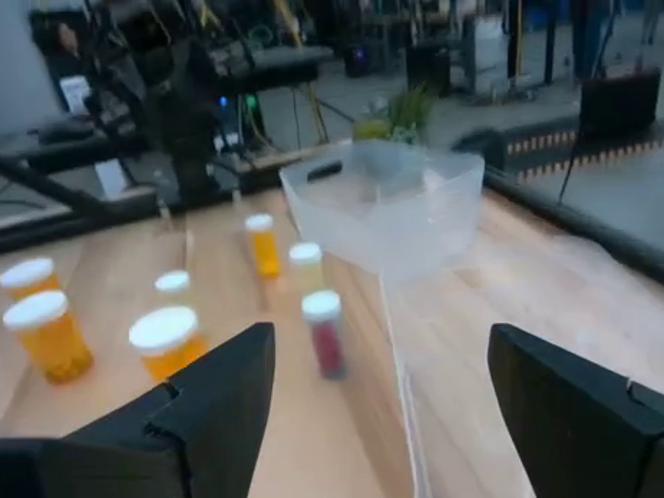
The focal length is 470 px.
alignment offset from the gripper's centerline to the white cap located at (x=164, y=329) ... left by 131 millimeters, then down by 95 millimeters
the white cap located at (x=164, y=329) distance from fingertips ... 238 millimeters
